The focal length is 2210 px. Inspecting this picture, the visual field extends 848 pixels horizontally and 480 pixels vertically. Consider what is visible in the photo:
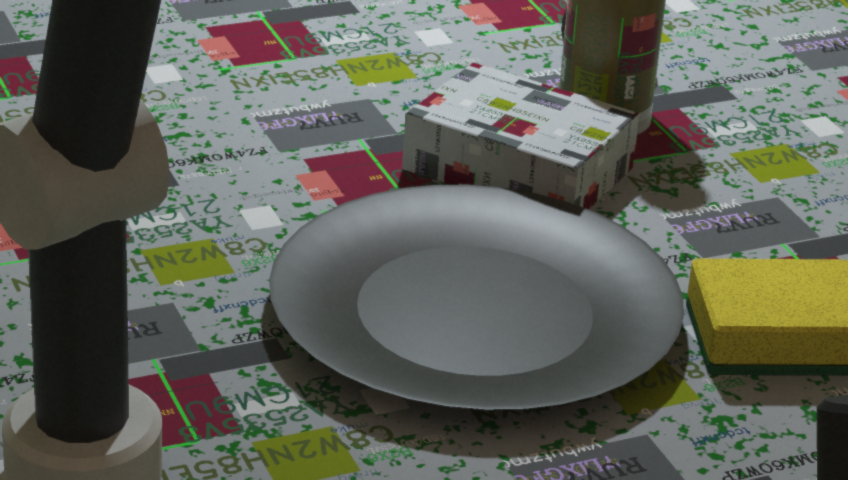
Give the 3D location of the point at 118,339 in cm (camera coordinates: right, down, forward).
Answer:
(-13.4, 4.4, 96.8)

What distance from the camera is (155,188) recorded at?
93.4 centimetres

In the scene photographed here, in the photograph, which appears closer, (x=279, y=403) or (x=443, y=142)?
(x=279, y=403)

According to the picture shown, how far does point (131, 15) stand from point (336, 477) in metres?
0.275

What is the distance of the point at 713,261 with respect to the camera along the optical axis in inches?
45.66

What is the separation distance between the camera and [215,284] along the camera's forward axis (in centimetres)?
116.7

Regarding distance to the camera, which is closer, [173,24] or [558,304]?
[558,304]

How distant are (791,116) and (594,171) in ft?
0.609

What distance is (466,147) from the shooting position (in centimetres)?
125.4

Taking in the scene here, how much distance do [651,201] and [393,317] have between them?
20.4 centimetres

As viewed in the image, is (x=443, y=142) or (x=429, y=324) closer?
(x=429, y=324)

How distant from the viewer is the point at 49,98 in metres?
0.889

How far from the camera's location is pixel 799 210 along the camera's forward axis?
127.0cm

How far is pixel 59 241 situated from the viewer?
923mm

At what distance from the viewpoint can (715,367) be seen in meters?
1.118

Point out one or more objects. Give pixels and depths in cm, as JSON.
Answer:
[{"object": "box", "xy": [519, 137], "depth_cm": 124.7}]

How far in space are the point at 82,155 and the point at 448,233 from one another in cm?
34.7

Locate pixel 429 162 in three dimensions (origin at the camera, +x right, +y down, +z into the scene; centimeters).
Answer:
(0.3, -4.5, 127.2)
